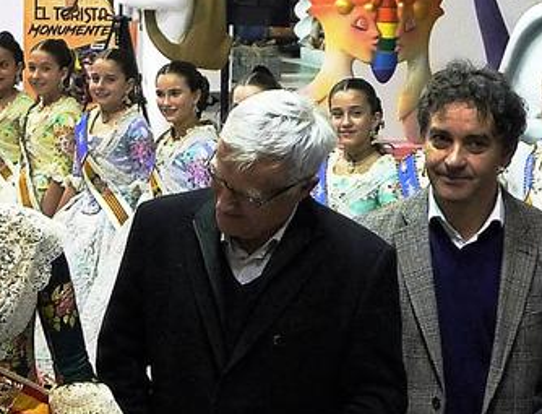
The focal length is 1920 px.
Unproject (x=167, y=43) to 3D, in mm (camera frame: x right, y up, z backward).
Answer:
(-451, 718, -8408)

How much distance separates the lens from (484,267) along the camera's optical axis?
3.04m

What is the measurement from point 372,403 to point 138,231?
0.44 meters

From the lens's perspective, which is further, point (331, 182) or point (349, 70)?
point (349, 70)

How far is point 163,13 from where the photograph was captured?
842 centimetres

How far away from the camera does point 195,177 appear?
20.7 feet

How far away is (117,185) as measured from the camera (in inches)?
259

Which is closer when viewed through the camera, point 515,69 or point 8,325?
point 8,325

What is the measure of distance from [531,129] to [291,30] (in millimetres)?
4012

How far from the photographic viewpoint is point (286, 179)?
273 cm

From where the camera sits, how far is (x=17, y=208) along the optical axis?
112 inches

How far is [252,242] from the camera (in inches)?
112

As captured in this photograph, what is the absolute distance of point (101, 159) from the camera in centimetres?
659

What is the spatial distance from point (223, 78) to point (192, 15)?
1.52 ft

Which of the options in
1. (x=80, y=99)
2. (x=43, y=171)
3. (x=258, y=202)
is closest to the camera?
(x=258, y=202)

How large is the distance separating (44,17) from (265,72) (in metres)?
2.56

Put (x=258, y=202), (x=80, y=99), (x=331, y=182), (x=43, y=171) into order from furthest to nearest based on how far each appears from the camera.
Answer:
(x=80, y=99) → (x=43, y=171) → (x=331, y=182) → (x=258, y=202)

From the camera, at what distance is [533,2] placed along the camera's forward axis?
339 inches

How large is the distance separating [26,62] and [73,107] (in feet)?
2.49

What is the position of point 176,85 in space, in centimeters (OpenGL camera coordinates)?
(-31, 40, -637)

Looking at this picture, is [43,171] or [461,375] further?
[43,171]

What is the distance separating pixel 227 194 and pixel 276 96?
16cm

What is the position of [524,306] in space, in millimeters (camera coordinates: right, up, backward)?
(394, -154, -2997)
